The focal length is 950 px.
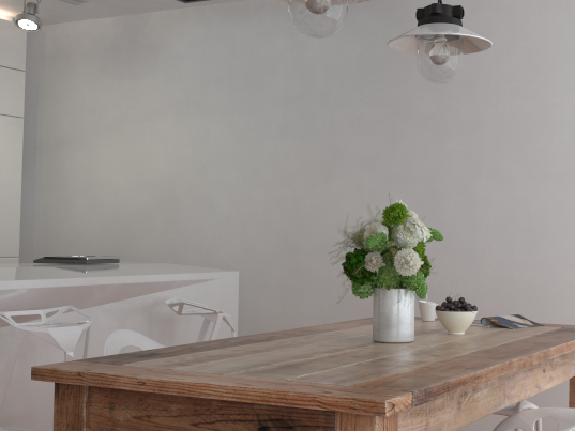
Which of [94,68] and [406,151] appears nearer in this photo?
[406,151]

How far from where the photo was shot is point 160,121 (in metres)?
6.17

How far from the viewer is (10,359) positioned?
371cm

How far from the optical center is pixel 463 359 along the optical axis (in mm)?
2512

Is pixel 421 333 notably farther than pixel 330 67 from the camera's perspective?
No

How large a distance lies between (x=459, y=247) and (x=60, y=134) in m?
3.02

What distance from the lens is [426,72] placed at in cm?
326

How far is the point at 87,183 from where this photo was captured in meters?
6.49

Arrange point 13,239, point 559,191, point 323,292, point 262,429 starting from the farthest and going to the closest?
1. point 13,239
2. point 323,292
3. point 559,191
4. point 262,429

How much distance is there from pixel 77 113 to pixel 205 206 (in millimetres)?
1251

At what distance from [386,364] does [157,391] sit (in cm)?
59

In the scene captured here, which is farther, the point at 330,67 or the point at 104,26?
the point at 104,26

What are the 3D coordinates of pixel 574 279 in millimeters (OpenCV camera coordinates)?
(1444, 326, 4681)

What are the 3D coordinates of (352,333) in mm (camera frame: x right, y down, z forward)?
(223, 400, 3232)

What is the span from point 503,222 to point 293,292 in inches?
53.3

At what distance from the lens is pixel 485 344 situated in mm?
2873

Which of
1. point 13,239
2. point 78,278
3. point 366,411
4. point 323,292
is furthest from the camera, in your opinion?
point 13,239

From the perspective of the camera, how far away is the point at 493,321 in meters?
3.45

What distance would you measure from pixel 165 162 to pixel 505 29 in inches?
93.1

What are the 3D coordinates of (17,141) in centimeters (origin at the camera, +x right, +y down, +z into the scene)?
(-175, -49, 642)

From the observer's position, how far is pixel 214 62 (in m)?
5.95

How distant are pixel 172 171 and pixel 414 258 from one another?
11.4 feet

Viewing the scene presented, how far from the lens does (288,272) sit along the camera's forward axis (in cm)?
561
